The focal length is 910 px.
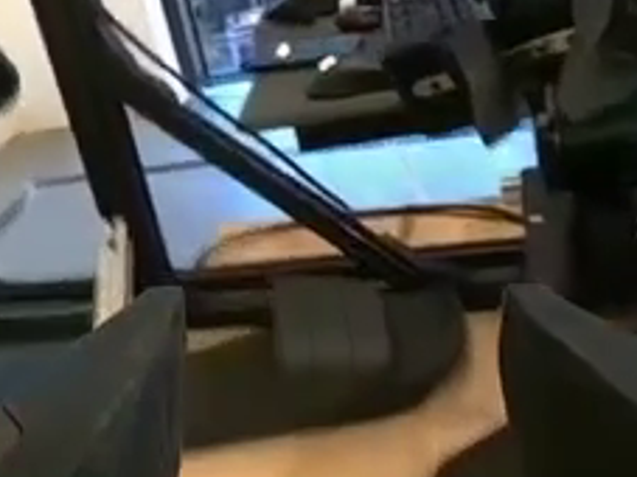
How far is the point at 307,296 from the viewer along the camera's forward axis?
0.664 metres

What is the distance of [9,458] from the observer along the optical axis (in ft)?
0.215

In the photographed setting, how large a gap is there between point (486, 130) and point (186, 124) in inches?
10.18

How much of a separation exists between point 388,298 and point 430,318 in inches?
1.68

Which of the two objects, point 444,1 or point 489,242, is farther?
point 444,1

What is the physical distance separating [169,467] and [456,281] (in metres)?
0.618

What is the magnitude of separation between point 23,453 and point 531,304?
0.188ft

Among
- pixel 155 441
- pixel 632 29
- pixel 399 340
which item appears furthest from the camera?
pixel 399 340

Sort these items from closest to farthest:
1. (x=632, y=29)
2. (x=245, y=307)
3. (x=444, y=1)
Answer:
(x=632, y=29) < (x=245, y=307) < (x=444, y=1)

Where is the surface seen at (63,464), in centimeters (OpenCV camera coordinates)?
(-1.8, 1.6, 6.5)

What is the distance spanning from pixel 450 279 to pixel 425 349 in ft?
0.296

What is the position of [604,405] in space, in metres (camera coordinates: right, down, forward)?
(0.025, 0.014, 0.082)

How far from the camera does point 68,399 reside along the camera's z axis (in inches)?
2.96

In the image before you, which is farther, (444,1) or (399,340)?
(444,1)

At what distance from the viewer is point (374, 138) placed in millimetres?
972

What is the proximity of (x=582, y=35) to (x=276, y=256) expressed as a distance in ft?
1.339

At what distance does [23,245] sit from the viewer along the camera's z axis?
3008mm

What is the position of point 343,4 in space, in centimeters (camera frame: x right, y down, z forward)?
(3.4, -32.3, 124.0)

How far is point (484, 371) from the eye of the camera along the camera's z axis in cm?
64.2

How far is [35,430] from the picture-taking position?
0.070m

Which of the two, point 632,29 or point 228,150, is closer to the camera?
point 632,29

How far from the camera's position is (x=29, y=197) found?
3.370m

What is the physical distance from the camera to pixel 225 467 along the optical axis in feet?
1.986
